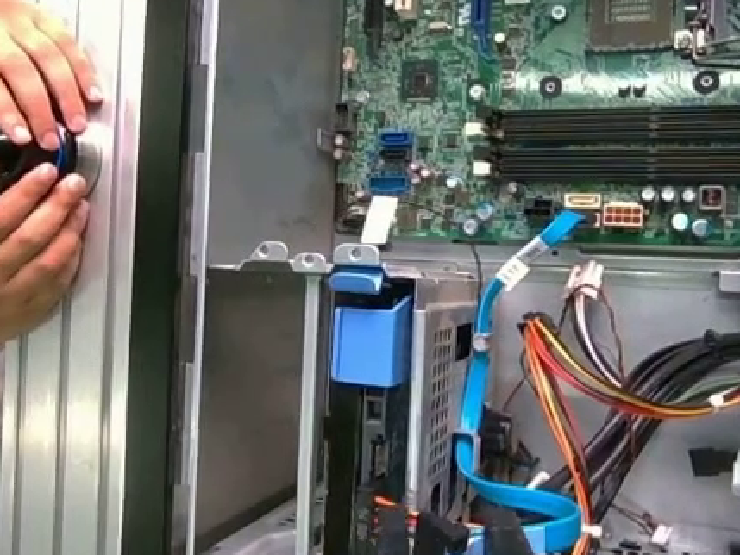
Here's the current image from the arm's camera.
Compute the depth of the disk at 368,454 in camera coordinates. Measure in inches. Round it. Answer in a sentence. The disk at 368,454 sits about 9 in away.
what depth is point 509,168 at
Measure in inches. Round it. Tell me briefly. 14 in or so.
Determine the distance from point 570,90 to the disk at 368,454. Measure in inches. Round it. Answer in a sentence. It comes to 8 in.
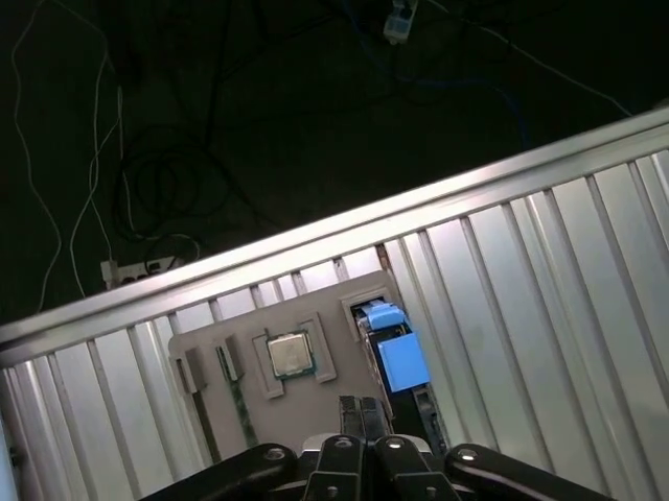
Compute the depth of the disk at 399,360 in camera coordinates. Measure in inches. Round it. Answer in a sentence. The disk at 399,360 sits about 8 in away.
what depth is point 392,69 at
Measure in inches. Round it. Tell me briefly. 48 in or so.
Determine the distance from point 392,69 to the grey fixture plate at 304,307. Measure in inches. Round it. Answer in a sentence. It comes to 42 in.
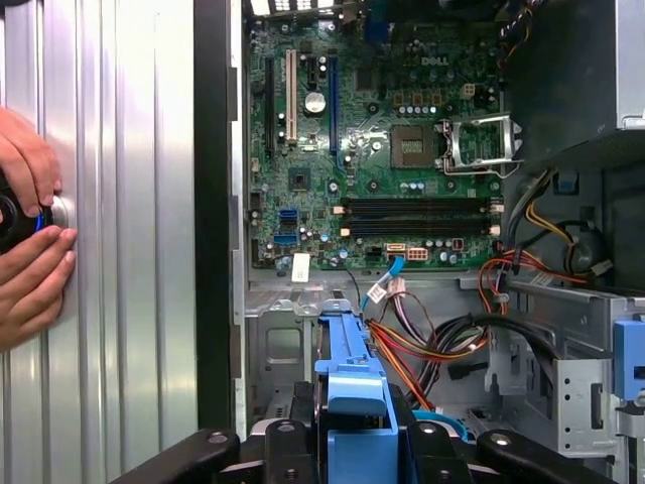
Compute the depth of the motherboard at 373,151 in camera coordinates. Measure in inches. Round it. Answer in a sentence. The motherboard at 373,151 sits about 15 in away.
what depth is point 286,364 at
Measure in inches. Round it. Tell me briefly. 16 in or so.
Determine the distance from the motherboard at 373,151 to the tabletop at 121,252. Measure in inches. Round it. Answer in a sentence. It comes to 11 in.
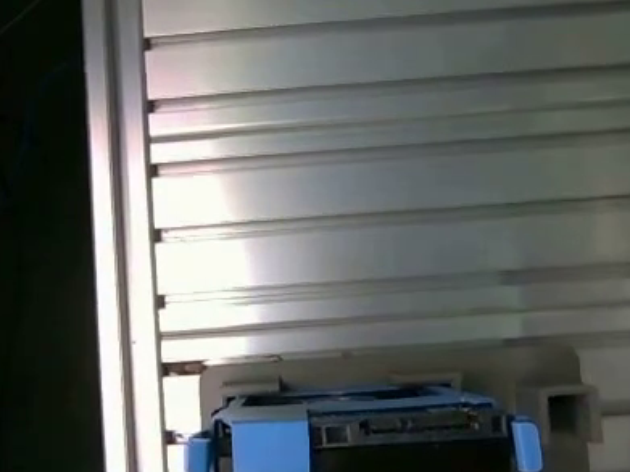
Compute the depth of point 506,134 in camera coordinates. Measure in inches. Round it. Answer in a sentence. Point 506,134 sits about 15 in away.
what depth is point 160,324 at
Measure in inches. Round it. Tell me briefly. 15 in or so.
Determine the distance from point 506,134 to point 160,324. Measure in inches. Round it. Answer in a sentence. It comes to 9 in.
